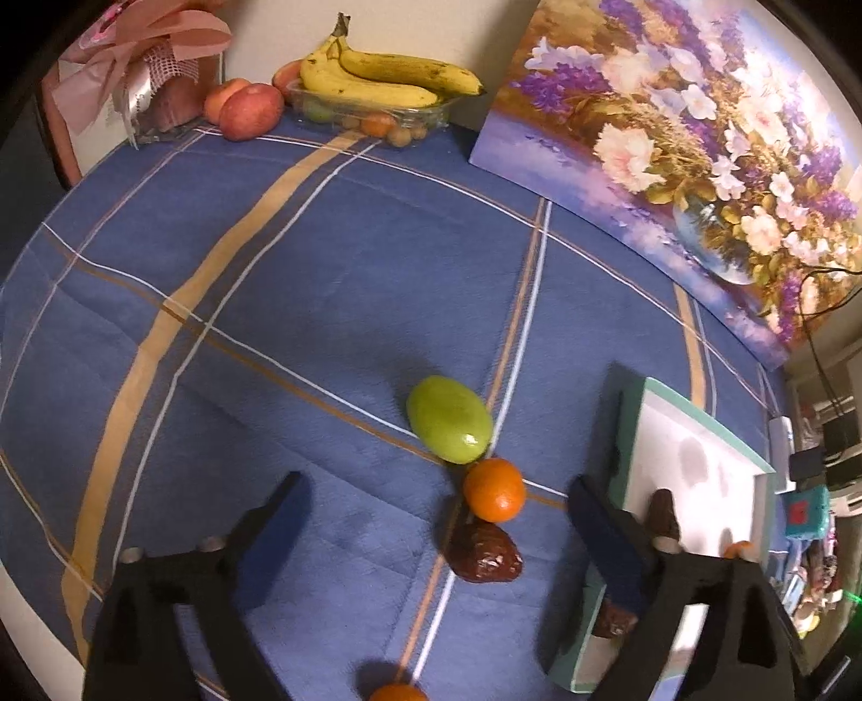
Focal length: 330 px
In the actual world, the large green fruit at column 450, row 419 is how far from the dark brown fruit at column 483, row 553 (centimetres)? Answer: 7.1 centimetres
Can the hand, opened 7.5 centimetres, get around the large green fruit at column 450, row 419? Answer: yep
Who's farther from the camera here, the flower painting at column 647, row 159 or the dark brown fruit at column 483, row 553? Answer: the flower painting
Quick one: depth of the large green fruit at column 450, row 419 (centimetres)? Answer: 16.5 centimetres
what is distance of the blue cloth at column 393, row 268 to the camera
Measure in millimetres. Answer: 226 millimetres
